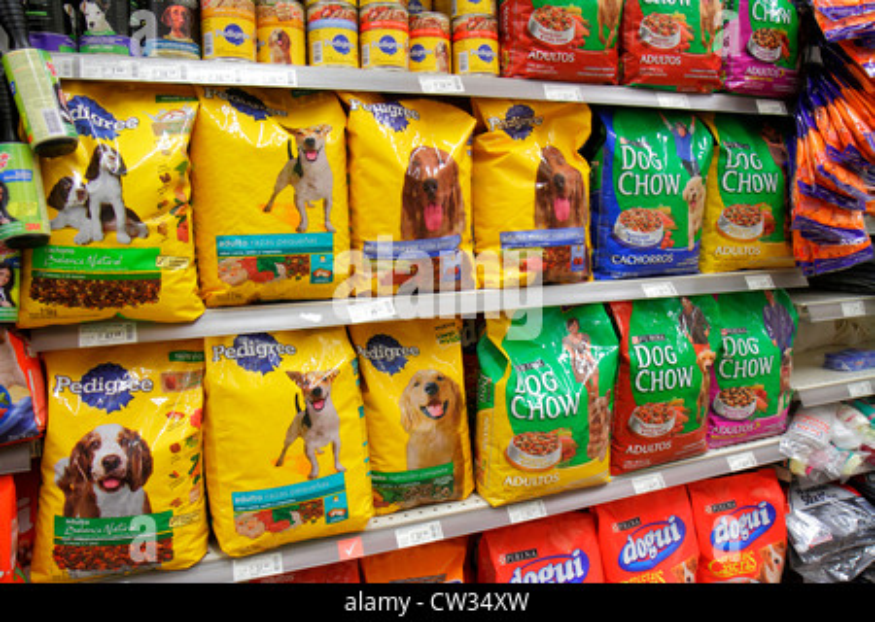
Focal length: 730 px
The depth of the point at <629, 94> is 51.4 inches.
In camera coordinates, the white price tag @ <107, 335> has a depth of 41.1 inches.
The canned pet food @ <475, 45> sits 47.6 inches from the camera.
